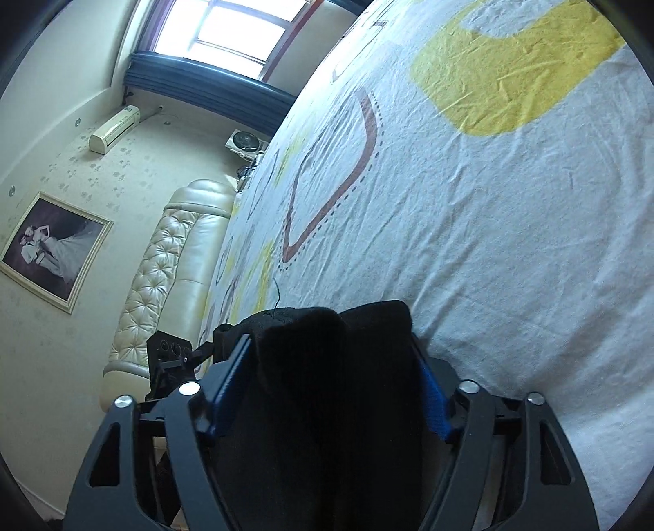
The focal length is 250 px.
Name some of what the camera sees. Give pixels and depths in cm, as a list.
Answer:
- padded headboard [164, 266]: 133.7 cm

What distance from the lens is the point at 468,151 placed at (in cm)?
11.8

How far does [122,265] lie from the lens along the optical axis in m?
1.36

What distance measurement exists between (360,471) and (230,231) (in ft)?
5.11

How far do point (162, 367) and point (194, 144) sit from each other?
290.1cm

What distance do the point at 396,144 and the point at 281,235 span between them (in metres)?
0.26

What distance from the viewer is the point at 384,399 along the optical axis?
9.6 centimetres

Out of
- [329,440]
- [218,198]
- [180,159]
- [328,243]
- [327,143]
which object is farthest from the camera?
[180,159]

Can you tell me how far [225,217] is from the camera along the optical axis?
1.68m

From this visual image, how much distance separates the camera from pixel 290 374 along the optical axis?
0.315 ft

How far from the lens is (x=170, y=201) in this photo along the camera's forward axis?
63.38 inches

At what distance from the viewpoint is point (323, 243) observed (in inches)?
9.80

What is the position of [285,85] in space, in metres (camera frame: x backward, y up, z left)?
(-2.284, 2.179, 0.516)

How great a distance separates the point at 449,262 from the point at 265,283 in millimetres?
319

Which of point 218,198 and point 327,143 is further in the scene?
point 218,198

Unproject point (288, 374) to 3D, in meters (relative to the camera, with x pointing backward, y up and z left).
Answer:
(-0.096, -0.042, 0.017)

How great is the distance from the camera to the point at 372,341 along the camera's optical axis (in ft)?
0.34

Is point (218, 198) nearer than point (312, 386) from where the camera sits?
No
